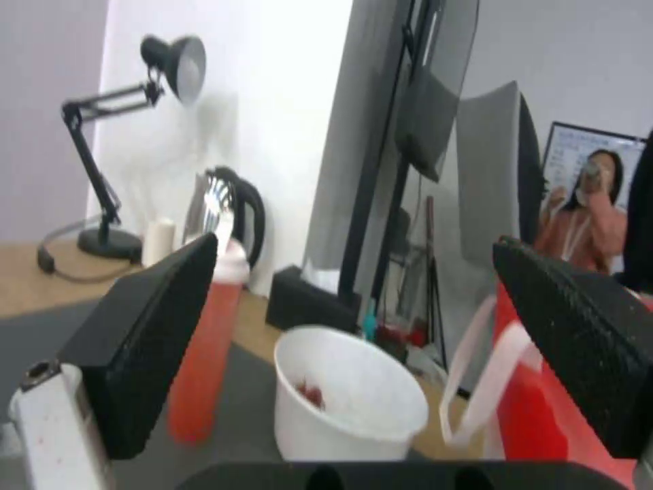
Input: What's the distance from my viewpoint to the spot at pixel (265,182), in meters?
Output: 0.929 m
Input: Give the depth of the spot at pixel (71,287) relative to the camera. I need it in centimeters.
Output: 66.0 cm
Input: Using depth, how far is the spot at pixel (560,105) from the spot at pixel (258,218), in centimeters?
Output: 293.8 cm
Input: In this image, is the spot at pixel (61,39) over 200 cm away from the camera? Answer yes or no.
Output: No
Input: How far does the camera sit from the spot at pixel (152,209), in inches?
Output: 42.8 in
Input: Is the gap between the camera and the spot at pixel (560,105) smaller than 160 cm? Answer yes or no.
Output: No
